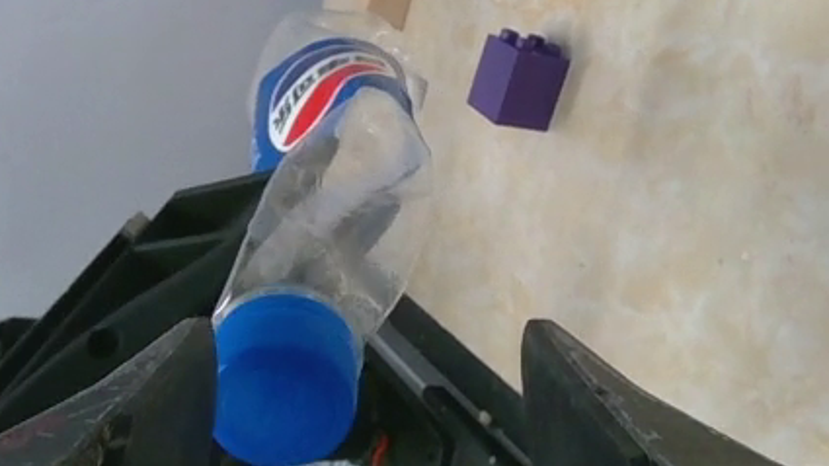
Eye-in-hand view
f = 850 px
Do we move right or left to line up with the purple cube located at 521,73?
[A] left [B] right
B
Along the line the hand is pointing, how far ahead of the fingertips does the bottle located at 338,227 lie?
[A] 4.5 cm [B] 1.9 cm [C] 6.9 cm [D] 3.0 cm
A
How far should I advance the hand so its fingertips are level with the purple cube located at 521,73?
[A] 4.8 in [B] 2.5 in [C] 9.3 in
C
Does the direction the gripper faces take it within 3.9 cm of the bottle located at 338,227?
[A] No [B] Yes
B
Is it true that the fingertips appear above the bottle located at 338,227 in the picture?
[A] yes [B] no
B
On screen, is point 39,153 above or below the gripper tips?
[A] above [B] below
A
